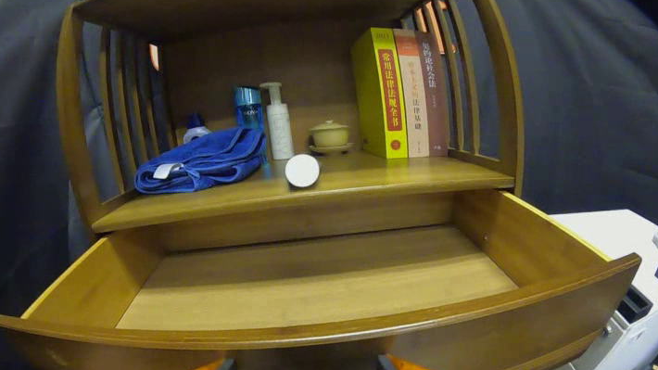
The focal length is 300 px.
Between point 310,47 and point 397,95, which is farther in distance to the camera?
point 310,47

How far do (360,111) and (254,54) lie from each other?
276mm

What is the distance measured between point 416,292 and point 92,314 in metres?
0.391

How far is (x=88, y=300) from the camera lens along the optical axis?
0.238 metres

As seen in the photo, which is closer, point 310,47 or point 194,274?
point 194,274

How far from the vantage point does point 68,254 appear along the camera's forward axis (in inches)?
24.99

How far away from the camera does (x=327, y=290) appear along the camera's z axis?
0.352m

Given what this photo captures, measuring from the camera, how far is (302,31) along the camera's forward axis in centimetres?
60.6

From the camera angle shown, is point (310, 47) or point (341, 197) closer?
point (341, 197)

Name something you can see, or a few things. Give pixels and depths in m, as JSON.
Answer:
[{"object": "wooden drawer", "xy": [315, 284], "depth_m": 0.368}, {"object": "white round lid-like disc", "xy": [301, 170], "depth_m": 0.336}, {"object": "folded blue towel", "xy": [204, 160], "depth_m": 0.406}, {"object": "white pump bottle", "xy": [279, 121], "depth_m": 0.606}, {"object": "countertop", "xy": [407, 174], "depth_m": 0.388}, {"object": "saucer", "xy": [332, 150], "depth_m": 0.602}]

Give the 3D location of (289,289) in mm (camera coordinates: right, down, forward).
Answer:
(-49, 150, 359)

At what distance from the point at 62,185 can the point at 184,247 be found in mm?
610

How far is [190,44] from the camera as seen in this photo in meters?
0.580

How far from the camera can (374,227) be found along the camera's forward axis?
50.3cm

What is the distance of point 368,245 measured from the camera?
46.5 centimetres

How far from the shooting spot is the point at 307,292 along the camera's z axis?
1.148 ft

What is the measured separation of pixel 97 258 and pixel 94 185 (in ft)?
0.376

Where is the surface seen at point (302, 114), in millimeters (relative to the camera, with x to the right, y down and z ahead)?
(-54, -179, 648)
